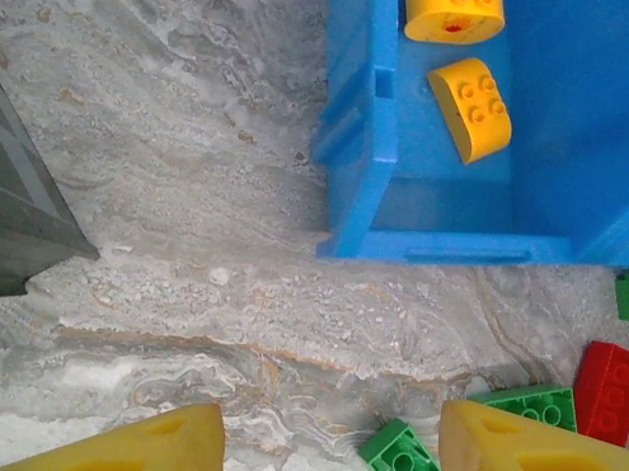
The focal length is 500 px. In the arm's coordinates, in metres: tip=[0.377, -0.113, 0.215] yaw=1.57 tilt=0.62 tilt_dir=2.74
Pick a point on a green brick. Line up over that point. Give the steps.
Green brick: pixel (408, 469)
Going straight down, the gripper lands at: (236, 345)
Gap right in the picture ≈ 0.096 m
Gap up in the picture ≈ -0.070 m
Picture right, in the arm's axes = (cos(yaw), sin(yaw)) = (cos(1.57), sin(1.57)) = (0.001, 1.000)
Picture up, in the arm's axes = (-sin(yaw), cos(yaw)) = (-1.000, 0.001)
Move = gap right * picture right + gap up * picture up = 0.096 * (0.001, 1.000) + (-0.070) * (-1.000, 0.001) = (0.070, 0.096) m
New position = tip + move = (0.377, -0.113) + (0.070, 0.096) = (0.447, -0.017) m
Length of the move = sqrt(0.070^2 + 0.096^2) = 0.119 m
Lined up before the move (within 0.02 m)? 0.119 >= 0.02, so no
